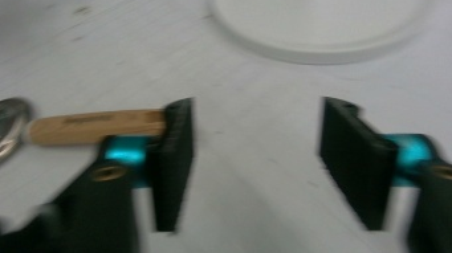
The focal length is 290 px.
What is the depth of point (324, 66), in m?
0.217
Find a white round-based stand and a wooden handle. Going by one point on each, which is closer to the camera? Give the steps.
White round-based stand: at (313, 7), depth ~ 24.8 cm
Wooden handle: at (76, 129), depth ~ 19.3 cm
Compare the depths: 19.3 < 24.8
Closer to the camera: wooden handle
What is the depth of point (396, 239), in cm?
13.9
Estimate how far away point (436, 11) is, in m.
0.236
